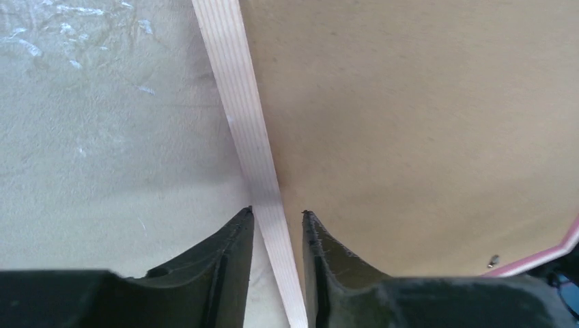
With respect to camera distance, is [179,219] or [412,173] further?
[412,173]

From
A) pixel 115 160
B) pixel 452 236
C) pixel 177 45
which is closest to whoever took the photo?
pixel 177 45

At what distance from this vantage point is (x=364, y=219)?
202mm

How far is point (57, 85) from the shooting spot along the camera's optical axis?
110 mm

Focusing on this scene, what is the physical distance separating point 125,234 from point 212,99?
0.297ft

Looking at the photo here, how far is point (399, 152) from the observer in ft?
0.574

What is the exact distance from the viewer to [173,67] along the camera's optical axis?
4.57 inches

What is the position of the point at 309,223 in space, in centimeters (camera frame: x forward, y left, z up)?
(11.9, -0.6, -2.3)

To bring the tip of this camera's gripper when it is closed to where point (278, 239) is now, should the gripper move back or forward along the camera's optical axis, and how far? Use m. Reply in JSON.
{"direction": "forward", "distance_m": 0.027}

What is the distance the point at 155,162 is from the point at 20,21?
6.7 cm

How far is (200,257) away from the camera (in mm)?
84

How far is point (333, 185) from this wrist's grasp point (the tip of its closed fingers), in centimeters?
4.3

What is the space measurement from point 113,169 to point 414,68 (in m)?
0.152

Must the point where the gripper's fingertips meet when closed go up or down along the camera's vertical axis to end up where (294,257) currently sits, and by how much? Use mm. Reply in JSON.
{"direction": "down", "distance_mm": 37}

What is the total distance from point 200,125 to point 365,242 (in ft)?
0.489

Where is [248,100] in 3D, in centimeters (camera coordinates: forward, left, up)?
(12.1, 1.9, 2.7)

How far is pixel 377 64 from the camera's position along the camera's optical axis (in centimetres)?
13.7

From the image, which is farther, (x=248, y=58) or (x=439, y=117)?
(x=439, y=117)

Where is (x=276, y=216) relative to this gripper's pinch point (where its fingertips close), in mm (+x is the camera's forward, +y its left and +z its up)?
(16, 2, -3)

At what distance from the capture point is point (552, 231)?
32.3 centimetres

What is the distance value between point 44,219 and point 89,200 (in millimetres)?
23

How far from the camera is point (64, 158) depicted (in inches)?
4.94

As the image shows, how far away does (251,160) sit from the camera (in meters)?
0.137

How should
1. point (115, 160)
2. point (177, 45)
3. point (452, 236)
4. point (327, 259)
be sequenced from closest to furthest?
1. point (327, 259)
2. point (177, 45)
3. point (115, 160)
4. point (452, 236)

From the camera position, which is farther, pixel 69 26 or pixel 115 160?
pixel 115 160

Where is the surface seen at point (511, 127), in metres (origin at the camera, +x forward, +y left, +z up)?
(0.194, -0.145, 0.026)

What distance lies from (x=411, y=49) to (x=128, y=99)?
0.128 meters
